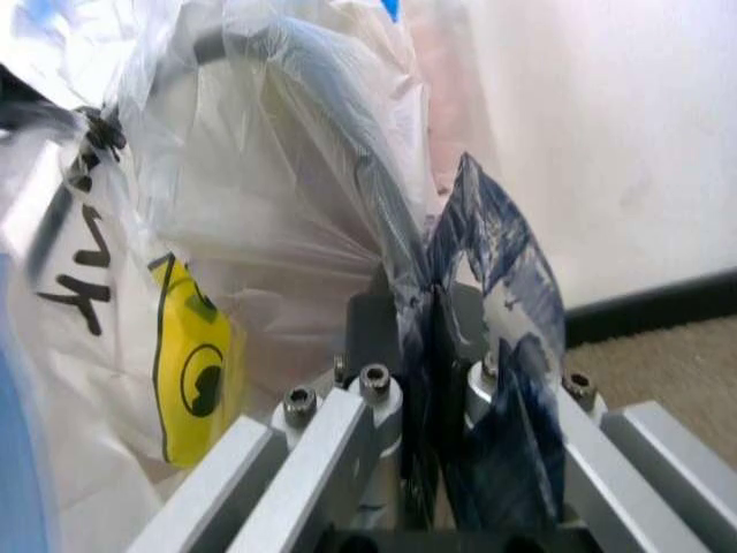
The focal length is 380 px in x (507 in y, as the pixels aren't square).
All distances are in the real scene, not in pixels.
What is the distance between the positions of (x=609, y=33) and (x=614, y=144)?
0.087 meters

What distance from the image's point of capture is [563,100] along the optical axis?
0.390 meters

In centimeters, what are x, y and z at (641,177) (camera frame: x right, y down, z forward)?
(31.1, -8.5, 41.4)

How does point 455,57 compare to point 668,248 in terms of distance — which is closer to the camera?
point 455,57

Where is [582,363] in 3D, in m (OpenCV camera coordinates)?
(0.288, 0.083, 0.492)

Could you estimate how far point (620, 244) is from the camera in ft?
1.472

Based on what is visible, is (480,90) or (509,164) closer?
(480,90)

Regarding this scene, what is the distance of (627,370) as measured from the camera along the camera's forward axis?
46.8 centimetres

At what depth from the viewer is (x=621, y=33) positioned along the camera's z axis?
1.181ft

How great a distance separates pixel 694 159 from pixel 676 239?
0.074m

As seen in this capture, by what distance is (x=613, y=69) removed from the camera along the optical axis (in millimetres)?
373

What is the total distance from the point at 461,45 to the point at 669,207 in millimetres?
298

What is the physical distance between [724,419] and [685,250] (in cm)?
14.7

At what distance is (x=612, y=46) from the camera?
365 mm

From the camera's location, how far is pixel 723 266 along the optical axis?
44.8 cm

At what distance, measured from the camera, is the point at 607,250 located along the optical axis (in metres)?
0.453

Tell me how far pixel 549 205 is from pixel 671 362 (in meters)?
0.215

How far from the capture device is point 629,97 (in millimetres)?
382

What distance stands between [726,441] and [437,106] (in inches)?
15.44

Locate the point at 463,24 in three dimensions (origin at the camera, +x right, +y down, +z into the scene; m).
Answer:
(0.086, -0.166, 0.323)

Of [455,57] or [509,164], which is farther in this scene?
[509,164]
